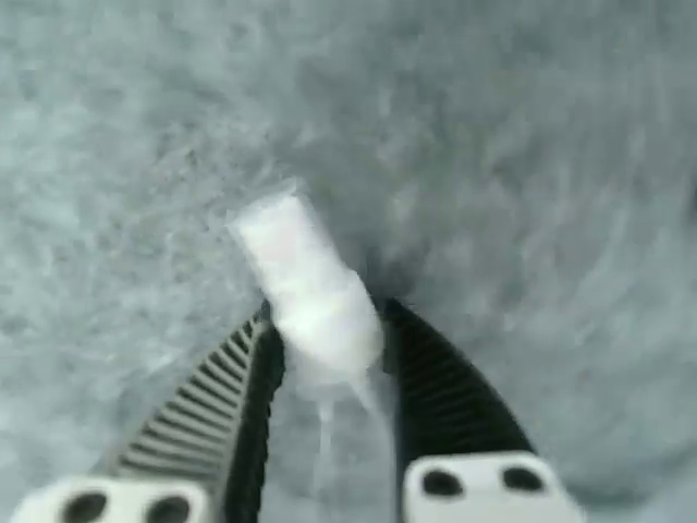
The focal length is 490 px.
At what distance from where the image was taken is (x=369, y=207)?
0.115m

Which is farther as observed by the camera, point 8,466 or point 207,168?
point 8,466

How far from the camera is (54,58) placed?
0.100 metres

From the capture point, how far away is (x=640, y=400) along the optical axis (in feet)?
0.458

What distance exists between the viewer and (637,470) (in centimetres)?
14.9

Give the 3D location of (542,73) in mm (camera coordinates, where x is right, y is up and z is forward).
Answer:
(41, 40, 104)

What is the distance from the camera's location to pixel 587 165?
4.39 inches

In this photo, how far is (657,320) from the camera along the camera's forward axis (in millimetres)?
130

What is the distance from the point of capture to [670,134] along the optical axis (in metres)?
0.109

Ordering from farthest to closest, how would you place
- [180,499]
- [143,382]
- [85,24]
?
[143,382] → [85,24] → [180,499]

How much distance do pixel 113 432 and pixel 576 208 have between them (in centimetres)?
13.7

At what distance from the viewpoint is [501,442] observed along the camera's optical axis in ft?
0.277

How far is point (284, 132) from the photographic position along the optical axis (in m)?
0.107

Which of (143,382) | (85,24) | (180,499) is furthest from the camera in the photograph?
(143,382)

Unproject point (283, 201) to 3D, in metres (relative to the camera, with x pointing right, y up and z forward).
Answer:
(-0.014, 0.014, 0.108)

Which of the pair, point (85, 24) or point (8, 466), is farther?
point (8, 466)

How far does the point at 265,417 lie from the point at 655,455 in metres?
0.121

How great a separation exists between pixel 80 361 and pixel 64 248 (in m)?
0.032

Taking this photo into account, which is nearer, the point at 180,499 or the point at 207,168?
the point at 180,499

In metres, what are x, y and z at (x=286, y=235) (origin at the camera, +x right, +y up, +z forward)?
(-0.013, 0.007, 0.109)

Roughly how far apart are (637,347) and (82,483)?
0.133 metres

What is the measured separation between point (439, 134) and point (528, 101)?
20 millimetres
